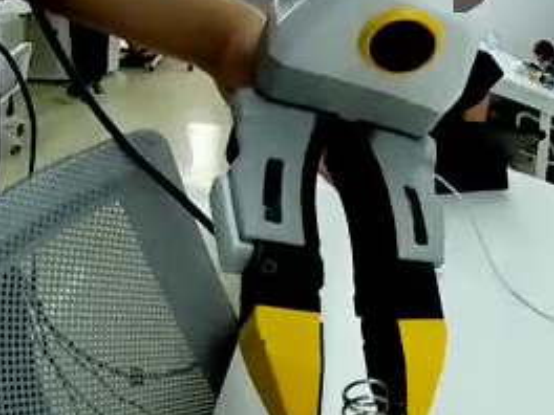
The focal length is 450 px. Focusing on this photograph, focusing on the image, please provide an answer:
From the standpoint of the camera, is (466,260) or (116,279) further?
(466,260)

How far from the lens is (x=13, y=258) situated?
0.620ft

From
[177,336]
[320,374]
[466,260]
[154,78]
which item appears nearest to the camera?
[320,374]

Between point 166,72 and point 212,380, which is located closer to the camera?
point 212,380

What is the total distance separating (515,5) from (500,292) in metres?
4.420

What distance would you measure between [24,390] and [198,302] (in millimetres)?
146

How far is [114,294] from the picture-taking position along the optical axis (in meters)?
0.250

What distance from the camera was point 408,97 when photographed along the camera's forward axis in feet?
0.525

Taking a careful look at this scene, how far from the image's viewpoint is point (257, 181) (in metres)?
0.150

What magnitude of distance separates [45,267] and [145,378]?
10.5 centimetres

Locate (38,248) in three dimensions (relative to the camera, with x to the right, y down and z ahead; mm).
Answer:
(-123, 15, 203)

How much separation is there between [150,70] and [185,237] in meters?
3.883

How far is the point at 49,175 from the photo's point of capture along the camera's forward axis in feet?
0.695

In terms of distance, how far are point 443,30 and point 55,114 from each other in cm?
311.5

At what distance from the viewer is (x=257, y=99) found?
0.549 ft

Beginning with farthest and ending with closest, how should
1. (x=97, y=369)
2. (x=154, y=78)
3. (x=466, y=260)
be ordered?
(x=154, y=78)
(x=466, y=260)
(x=97, y=369)

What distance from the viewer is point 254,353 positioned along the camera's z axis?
0.415ft

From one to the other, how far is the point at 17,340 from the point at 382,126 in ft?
0.650

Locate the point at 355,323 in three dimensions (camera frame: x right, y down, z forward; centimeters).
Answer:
(6.3, 9.5, 34.7)

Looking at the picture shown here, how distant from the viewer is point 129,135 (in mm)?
258

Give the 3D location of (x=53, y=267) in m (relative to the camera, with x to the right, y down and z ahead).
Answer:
(-0.119, 0.026, 0.212)

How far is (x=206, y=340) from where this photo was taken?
0.317m

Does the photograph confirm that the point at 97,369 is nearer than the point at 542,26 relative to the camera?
Yes
